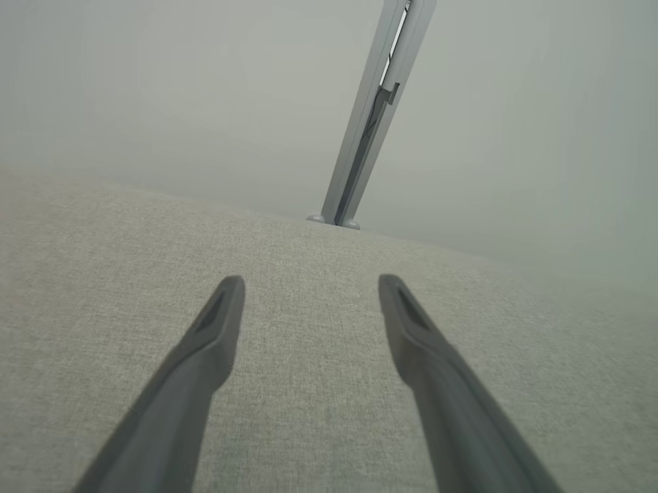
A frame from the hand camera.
**Quick one: depth of the surface at <161, 389> (millimetres)?**
64 millimeters

**Quick one: depth of the surface at <600, 326> (millimetres)?**
334 millimeters

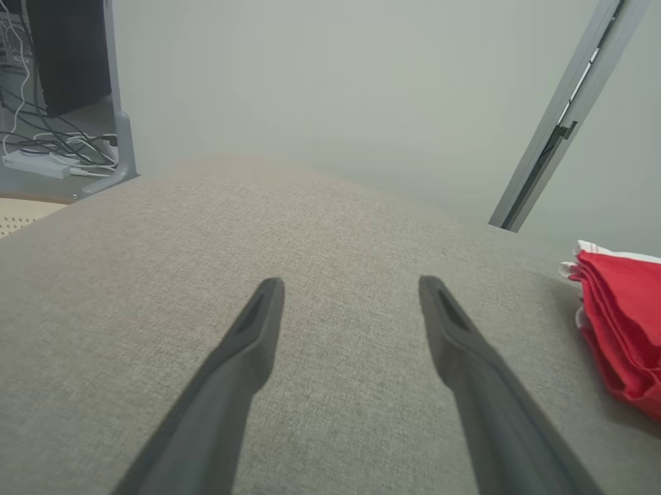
**Quick one: depth of the surface at <231, 122> (millimetres)?**
817 millimeters

**Quick one: depth of the surface at <394, 416> (millimetres)?**
183 millimeters

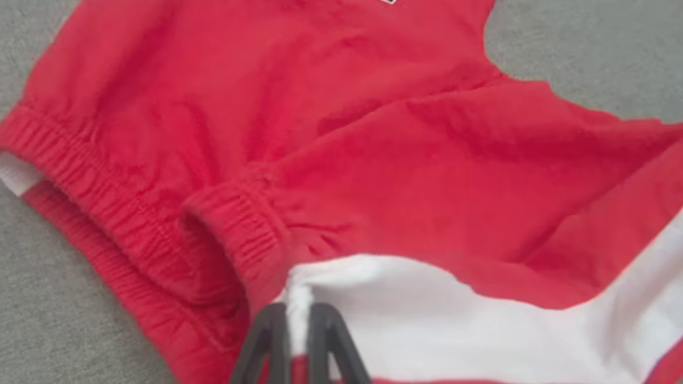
**Quick one: depth of the surface at <472, 347> (millimetres)?**
131 millimeters

**Quick one: depth of the surface at <459, 136> (millimetres)?**
242 millimeters

